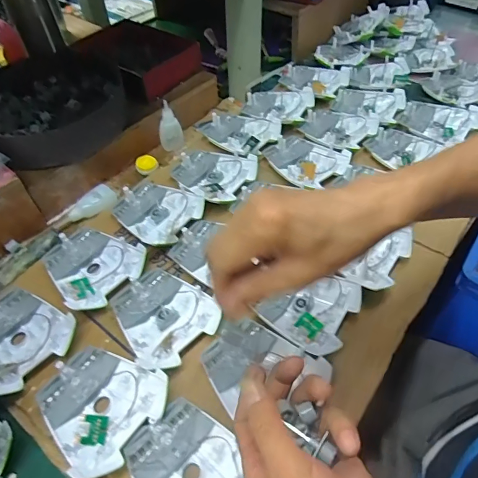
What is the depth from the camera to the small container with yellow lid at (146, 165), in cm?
58.0
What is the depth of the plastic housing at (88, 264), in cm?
46.1
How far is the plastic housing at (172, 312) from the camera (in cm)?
41.9
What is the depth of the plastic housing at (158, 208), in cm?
50.9
